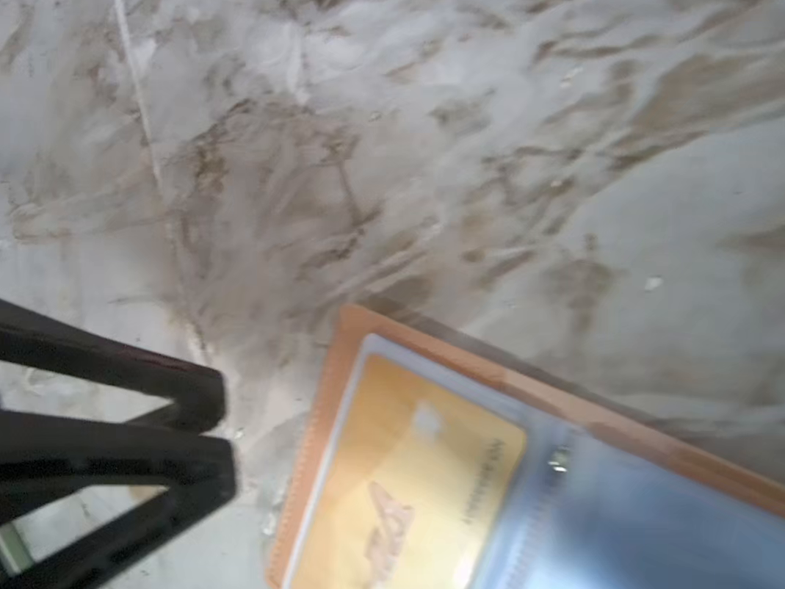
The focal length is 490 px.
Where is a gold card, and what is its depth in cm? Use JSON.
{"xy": [429, 455], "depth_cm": 14.7}
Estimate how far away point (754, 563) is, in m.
0.10
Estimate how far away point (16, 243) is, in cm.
32.8
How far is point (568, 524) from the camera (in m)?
0.12
